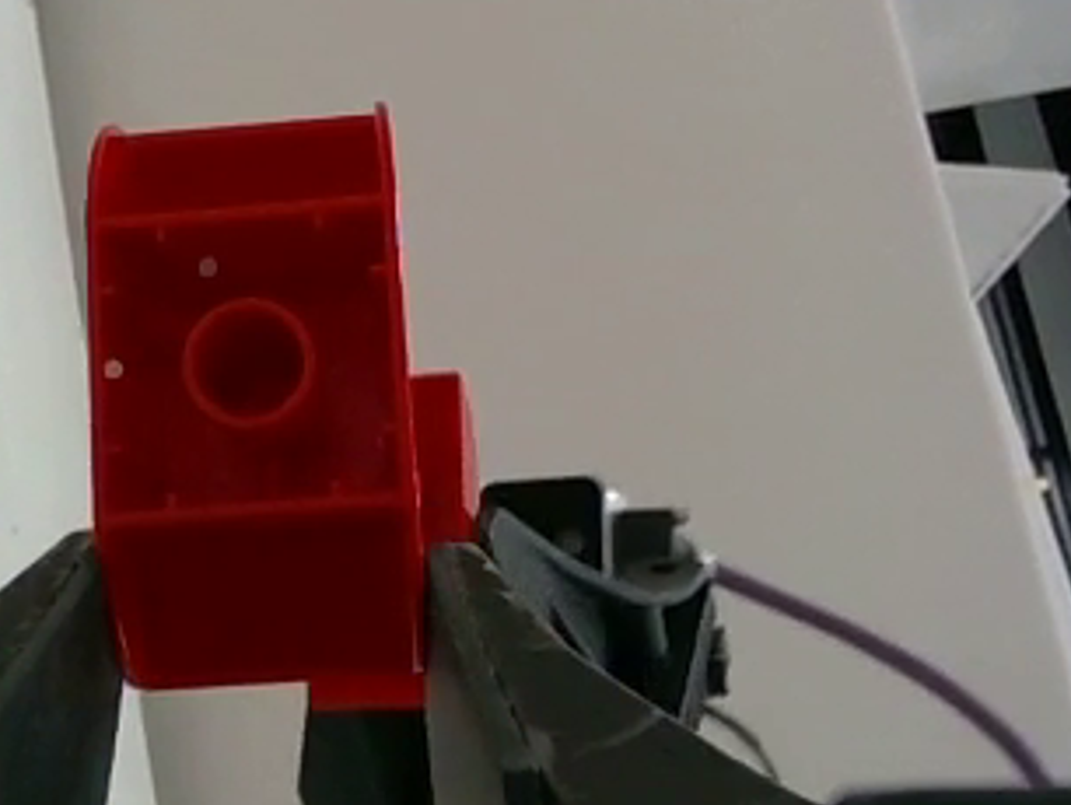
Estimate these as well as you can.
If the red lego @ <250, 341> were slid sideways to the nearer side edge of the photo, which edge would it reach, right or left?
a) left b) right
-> a) left
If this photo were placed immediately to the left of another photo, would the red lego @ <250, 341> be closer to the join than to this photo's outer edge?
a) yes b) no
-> b) no
